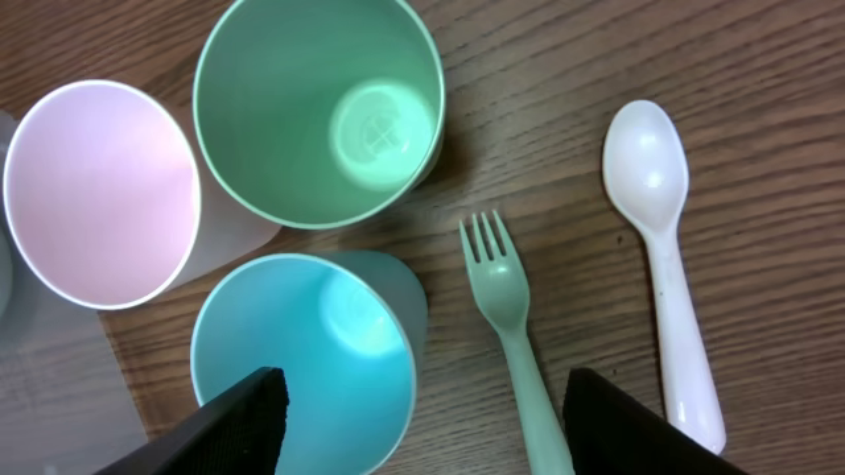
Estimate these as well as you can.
Relative to the camera, the white utensil handle seen at (693, 413) sits at a depth of 188 millimeters.
Along where the gripper points, the separation between its tips and the fork is 105 millimeters.
Relative to my fingers, the fork is on my right.
To center on the white utensil handle seen at (693, 413), the arm must translate right.
